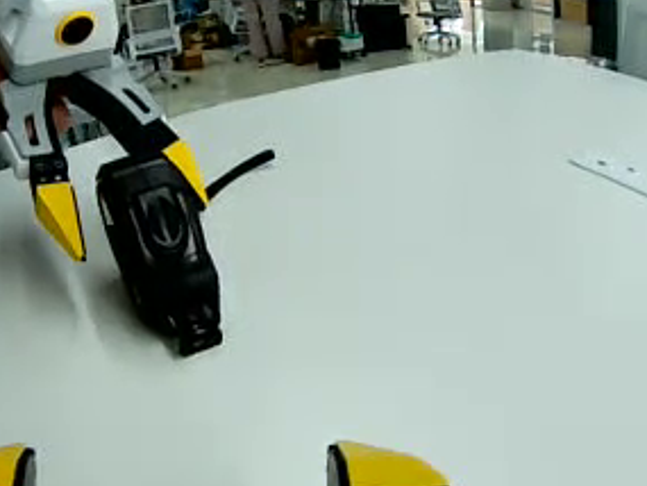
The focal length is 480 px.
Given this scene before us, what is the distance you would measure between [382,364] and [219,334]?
0.085m

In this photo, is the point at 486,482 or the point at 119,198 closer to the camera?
the point at 486,482

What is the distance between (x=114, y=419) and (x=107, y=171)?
0.425 feet

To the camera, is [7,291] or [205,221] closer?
[7,291]

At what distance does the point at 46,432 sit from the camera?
0.183 meters

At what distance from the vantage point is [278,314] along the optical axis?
0.858 ft

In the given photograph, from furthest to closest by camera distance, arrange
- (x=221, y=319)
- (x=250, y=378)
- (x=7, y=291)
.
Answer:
1. (x=7, y=291)
2. (x=221, y=319)
3. (x=250, y=378)

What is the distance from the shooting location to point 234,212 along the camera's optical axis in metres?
0.370

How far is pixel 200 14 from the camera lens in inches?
199.08

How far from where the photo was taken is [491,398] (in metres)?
0.205

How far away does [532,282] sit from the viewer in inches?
10.91

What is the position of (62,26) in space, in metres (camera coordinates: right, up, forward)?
(-0.151, 0.134, 0.236)

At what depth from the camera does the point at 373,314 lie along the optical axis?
26.0 cm

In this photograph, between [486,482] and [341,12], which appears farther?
[341,12]

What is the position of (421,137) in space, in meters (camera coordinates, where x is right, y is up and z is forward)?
(0.108, 0.110, 0.501)

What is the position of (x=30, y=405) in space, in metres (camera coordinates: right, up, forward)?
(-0.139, -0.084, 0.195)

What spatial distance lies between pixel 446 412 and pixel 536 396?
0.047m

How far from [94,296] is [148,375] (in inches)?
3.47

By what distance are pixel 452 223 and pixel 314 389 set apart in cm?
17.8

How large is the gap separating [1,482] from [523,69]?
957 millimetres

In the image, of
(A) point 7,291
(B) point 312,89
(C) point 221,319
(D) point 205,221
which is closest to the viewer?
(C) point 221,319

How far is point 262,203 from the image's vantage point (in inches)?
14.98

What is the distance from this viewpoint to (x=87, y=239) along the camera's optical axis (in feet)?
1.115
